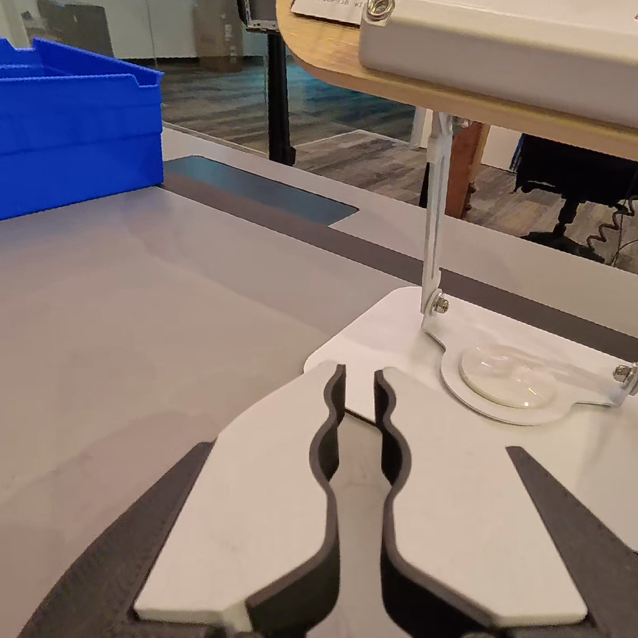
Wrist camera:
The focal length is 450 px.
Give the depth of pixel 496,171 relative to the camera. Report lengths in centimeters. Roughly 376.6 centimeters from the viewpoint.
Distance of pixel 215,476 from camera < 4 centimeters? No
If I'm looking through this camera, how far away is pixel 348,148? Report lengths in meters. 3.946 meters, roughly.
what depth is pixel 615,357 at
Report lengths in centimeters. Looks like 32.1 centimeters.
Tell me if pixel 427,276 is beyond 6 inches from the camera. Yes
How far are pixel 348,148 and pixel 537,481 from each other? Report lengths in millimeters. roughly 4098 millimeters
